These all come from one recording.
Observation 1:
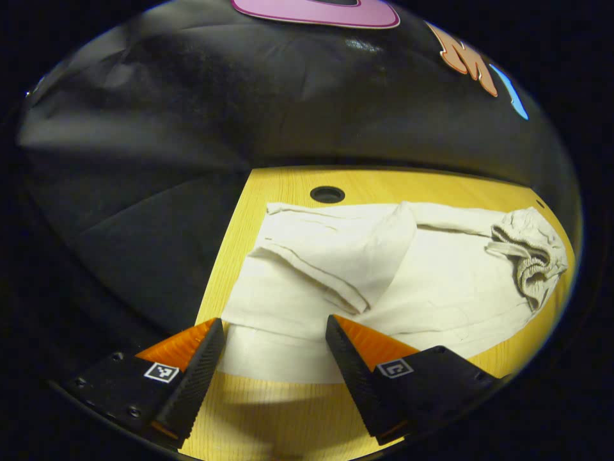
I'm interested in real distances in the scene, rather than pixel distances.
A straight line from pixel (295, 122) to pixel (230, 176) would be 18 centimeters long.
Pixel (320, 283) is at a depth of 18 centimeters.
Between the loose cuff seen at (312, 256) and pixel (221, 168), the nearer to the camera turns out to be the loose cuff seen at (312, 256).
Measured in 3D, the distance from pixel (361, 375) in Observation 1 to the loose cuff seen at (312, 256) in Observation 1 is 13 centimeters.
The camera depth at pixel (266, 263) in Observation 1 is 20 centimeters.
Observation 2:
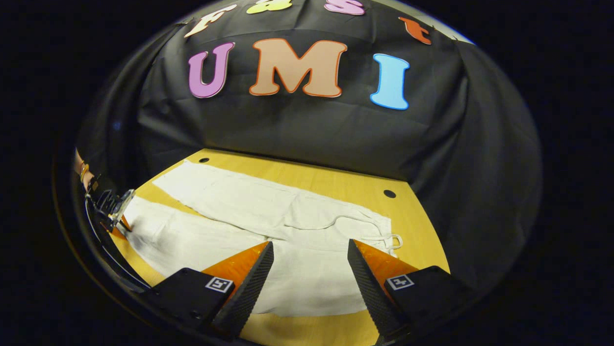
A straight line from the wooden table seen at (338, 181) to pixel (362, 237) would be 28 centimeters long.
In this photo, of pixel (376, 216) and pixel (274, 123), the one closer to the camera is pixel (376, 216).
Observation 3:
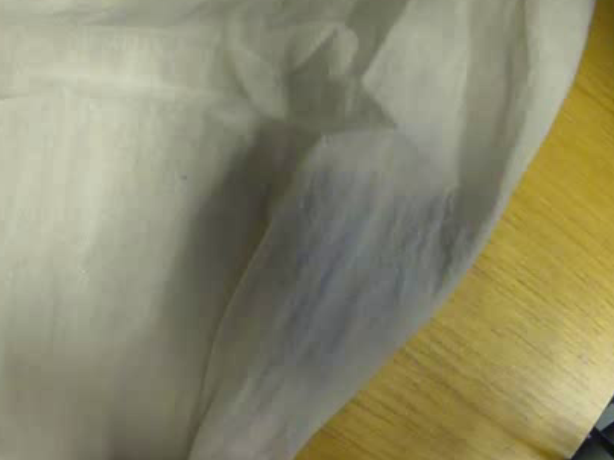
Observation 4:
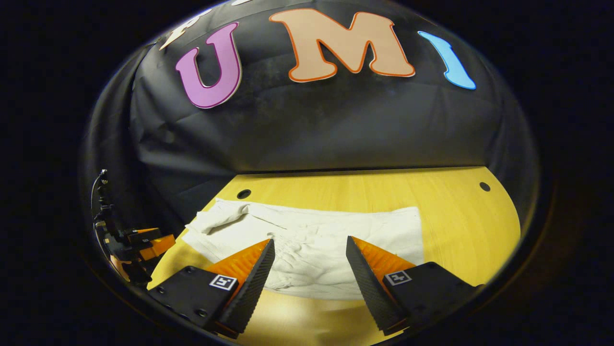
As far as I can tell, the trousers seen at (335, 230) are 30 centimeters from the camera.
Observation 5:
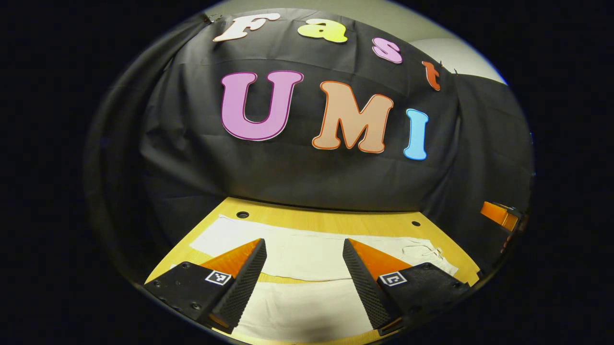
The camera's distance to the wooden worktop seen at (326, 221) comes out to 60 centimeters.
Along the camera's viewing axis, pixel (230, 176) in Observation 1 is 39 centimeters out.
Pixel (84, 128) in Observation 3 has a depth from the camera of 13 centimeters.
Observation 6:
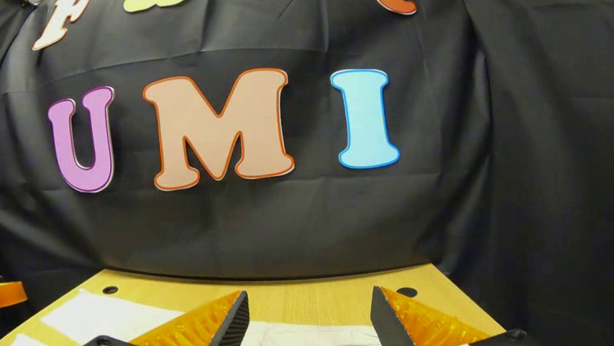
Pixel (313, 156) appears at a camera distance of 55 centimeters.
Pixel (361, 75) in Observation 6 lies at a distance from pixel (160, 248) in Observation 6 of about 68 centimeters.
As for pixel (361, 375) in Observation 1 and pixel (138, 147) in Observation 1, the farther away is pixel (138, 147) in Observation 1.
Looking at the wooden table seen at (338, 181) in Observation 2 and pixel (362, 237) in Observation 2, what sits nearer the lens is pixel (362, 237) in Observation 2.
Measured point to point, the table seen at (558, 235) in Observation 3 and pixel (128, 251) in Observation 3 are 13 centimeters apart.
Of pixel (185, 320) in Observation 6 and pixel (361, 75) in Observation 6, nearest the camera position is pixel (185, 320) in Observation 6.
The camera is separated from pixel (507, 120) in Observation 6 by 57 centimeters.
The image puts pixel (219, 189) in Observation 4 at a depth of 70 centimeters.
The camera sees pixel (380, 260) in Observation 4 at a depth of 9 centimeters.
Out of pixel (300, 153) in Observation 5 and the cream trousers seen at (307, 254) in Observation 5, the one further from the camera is pixel (300, 153) in Observation 5.
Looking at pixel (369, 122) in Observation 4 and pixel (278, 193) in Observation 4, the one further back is pixel (278, 193) in Observation 4.
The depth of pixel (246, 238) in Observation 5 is 42 centimeters.
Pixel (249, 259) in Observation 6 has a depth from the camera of 59 centimeters.
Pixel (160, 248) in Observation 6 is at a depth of 56 centimeters.
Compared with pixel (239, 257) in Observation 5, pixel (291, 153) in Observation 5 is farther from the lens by 45 centimeters.
